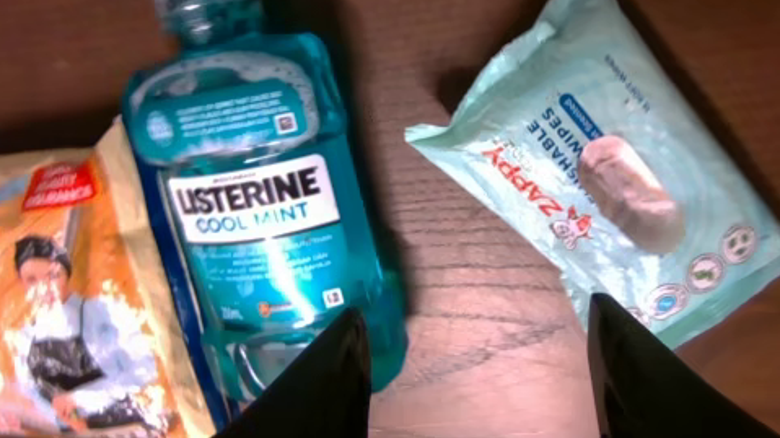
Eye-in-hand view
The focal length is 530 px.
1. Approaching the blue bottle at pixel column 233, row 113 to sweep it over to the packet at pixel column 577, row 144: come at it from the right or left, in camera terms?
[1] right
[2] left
[2]
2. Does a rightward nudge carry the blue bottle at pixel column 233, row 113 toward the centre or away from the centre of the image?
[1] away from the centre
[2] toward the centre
[2]
